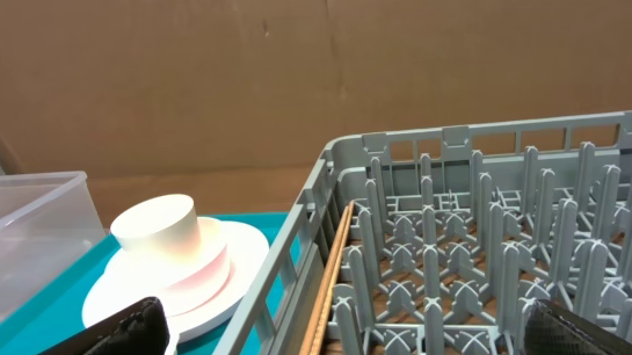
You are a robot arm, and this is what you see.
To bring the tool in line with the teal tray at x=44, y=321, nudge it left.
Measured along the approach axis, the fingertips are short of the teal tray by 22 cm.
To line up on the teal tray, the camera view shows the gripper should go down.
